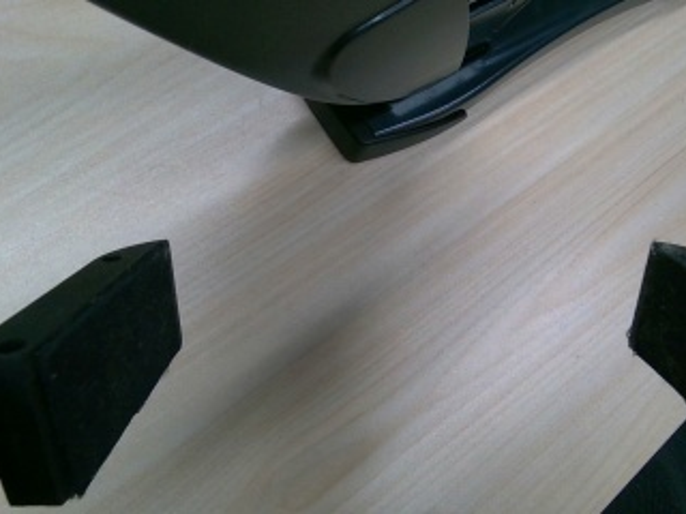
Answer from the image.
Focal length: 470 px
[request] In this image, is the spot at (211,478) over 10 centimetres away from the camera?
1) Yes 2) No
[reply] 1
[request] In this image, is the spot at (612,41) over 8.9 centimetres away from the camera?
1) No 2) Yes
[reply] 2
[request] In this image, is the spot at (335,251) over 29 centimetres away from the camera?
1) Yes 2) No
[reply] 2
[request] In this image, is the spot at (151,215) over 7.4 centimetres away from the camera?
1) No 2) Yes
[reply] 2
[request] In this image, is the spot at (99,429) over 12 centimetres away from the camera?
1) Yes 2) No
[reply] 2
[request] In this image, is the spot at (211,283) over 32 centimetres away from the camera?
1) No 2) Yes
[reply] 1
